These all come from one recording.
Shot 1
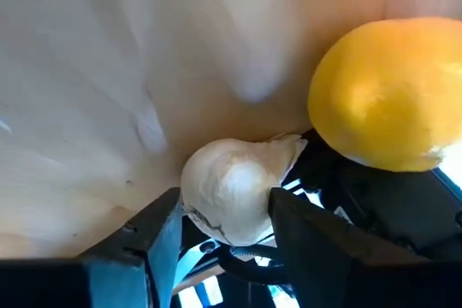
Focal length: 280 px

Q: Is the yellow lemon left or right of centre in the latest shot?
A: Right.
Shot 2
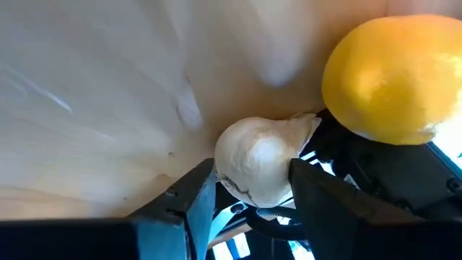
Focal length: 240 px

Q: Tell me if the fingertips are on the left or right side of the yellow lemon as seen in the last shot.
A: Left.
